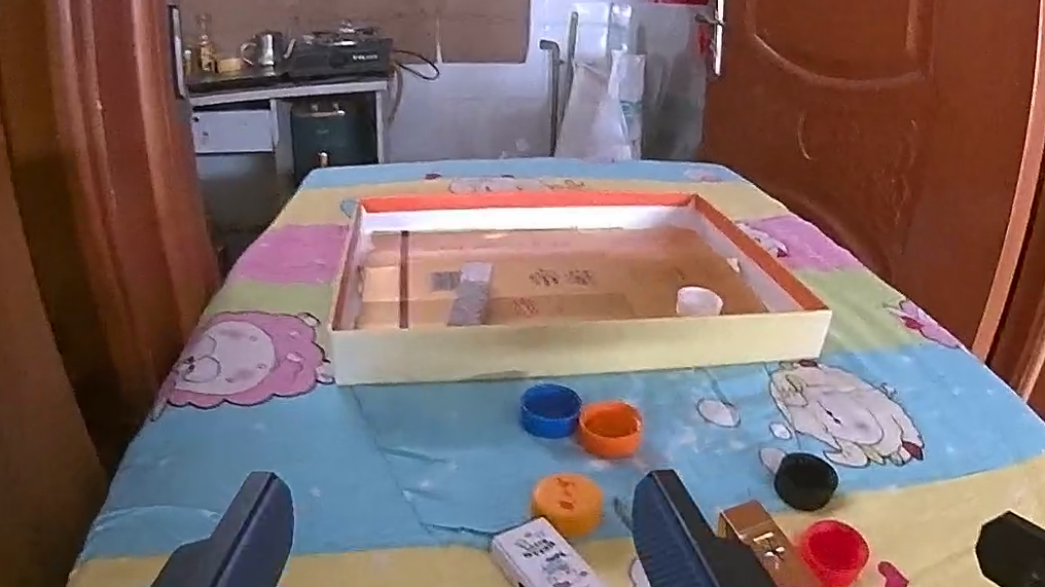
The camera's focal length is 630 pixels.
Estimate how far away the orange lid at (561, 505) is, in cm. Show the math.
True span ≈ 2.8 cm
Endpoints: (531, 505), (602, 505)
Apparent span = 602 − 531 = 71 px
Distance = focal length × true span / apparent span = 630 × 2.8 / 71 = 24.8 cm
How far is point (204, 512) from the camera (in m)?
0.241
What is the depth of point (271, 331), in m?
0.380
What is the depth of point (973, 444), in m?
0.265
